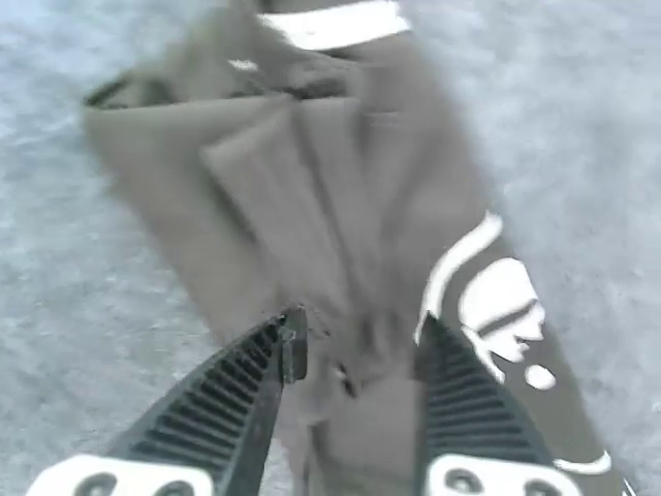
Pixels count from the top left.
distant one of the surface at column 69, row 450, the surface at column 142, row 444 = The surface at column 69, row 450
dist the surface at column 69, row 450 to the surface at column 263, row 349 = 0.159 metres
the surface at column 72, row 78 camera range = 0.163 metres
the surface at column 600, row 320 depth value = 0.204 metres
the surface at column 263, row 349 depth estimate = 0.114 metres
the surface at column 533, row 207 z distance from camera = 0.186 metres
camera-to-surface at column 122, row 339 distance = 0.196 metres
